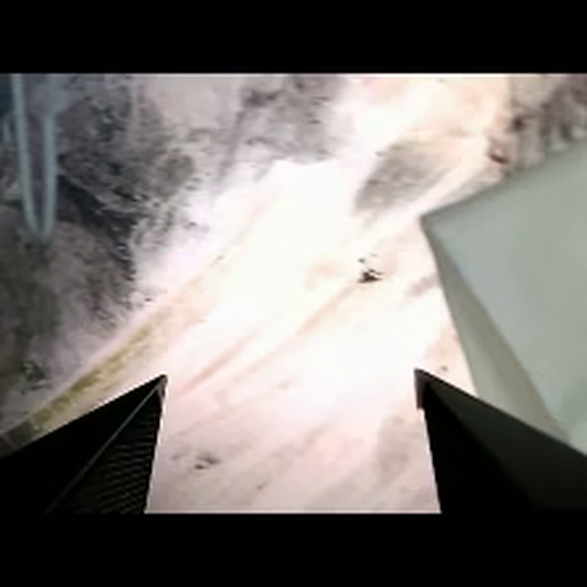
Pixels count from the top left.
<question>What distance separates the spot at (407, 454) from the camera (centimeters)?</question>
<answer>~37.1 centimeters</answer>
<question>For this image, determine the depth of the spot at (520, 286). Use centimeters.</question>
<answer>~36.3 centimeters</answer>
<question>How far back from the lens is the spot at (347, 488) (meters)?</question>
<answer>~0.370 meters</answer>
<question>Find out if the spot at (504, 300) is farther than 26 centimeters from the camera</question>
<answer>Yes</answer>
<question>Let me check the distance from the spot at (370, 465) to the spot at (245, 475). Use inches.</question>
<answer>~2.9 inches</answer>
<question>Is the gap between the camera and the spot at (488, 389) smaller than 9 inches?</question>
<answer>No</answer>
